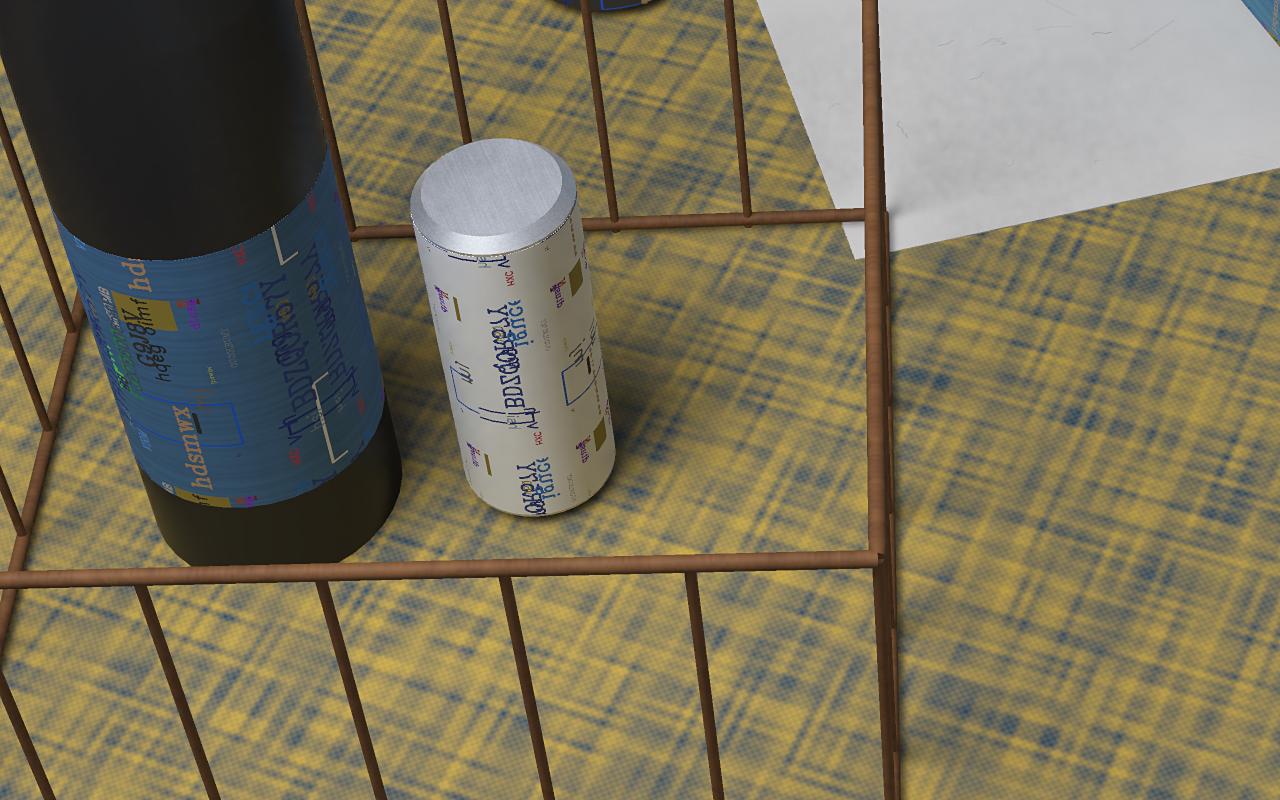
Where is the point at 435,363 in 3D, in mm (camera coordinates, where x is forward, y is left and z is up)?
(1045, 74, 13)

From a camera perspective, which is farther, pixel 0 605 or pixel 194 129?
pixel 0 605

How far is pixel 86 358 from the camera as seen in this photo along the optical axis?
1.06m

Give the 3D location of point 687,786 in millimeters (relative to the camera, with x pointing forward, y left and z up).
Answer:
(909, -15, -122)

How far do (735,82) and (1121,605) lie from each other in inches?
9.19

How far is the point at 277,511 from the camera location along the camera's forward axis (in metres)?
0.95

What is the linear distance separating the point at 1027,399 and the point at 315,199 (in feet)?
0.89

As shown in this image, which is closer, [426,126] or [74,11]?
[74,11]

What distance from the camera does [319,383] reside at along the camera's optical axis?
927 millimetres

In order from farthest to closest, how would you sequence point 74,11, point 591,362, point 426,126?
point 426,126 → point 591,362 → point 74,11

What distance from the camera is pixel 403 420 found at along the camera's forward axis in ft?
3.37

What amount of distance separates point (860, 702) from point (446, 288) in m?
0.19

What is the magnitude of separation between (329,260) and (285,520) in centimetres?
10.1

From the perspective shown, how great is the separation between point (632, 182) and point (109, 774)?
314mm

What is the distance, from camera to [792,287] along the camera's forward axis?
1.05 metres

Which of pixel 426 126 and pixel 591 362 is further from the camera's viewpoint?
pixel 426 126

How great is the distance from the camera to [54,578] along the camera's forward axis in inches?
30.63

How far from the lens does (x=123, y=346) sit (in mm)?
907

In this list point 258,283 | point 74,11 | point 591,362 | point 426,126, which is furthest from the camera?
point 426,126

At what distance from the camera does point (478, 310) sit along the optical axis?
0.91 meters

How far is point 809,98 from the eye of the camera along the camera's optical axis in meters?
1.12

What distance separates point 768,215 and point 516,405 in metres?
0.17

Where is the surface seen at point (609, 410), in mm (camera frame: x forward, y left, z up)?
(986, 10, -4)
